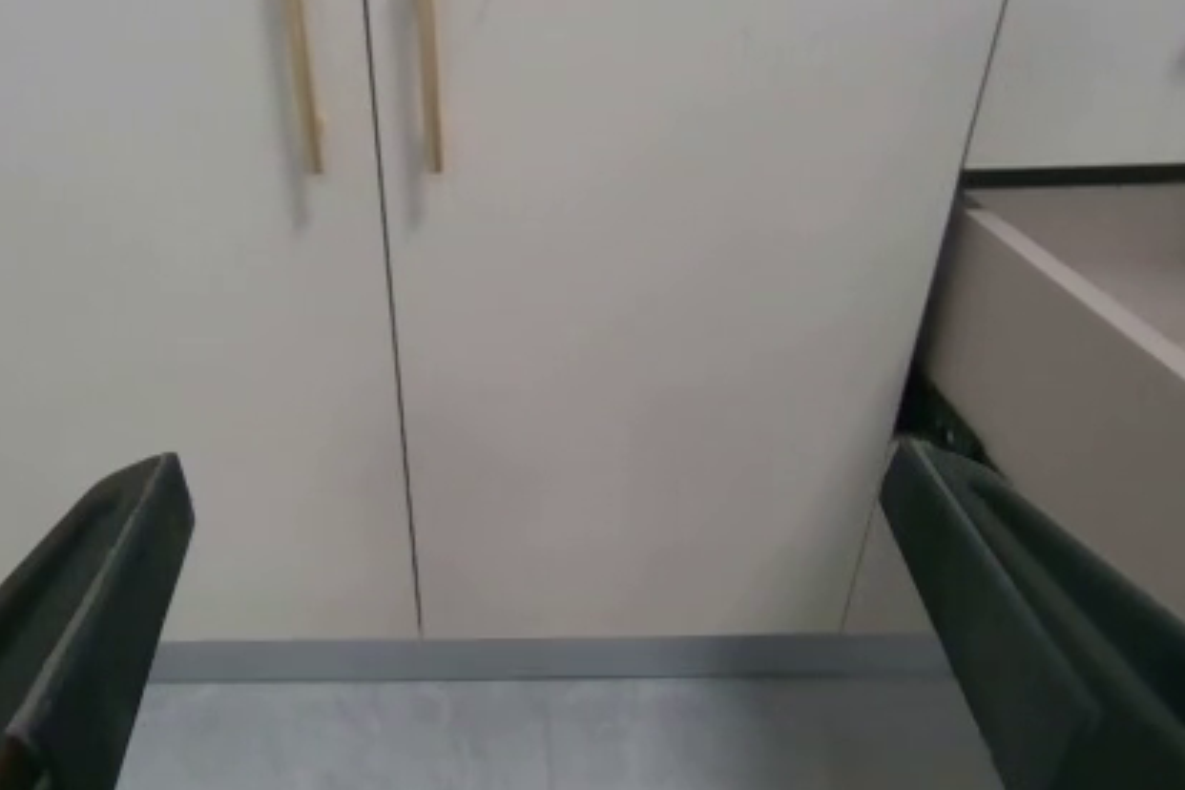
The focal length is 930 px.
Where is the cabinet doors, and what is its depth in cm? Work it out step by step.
Pixel: (674, 281)
Edge pixels: (396, 316), (917, 316)
Apparent size = 917 - 396 = 521 px
Real size ~ 41.8 cm
Depth = focal length * real size / apparent size = 930 * 41.8 / 521 = 74.6 cm
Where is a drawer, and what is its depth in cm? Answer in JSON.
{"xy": [1120, 356], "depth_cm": 53.7}
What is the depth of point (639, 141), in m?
0.660
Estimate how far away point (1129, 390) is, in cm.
52.9
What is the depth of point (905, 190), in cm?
68.2
